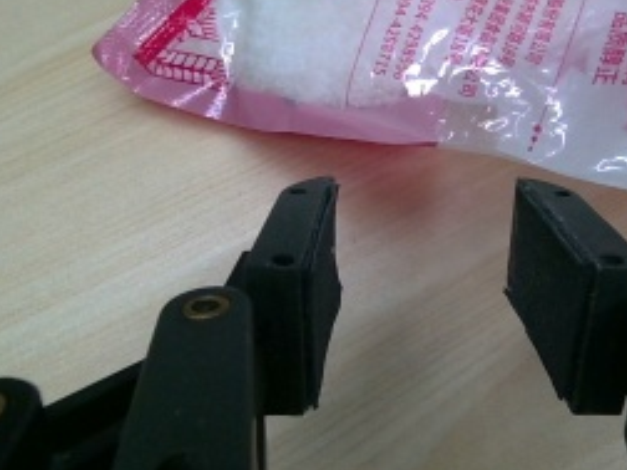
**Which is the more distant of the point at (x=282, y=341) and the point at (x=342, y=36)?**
The point at (x=342, y=36).

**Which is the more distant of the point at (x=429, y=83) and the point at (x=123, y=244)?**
The point at (x=123, y=244).

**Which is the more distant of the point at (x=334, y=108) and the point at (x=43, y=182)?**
The point at (x=43, y=182).

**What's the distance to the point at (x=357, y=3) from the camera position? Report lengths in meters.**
0.130 m.

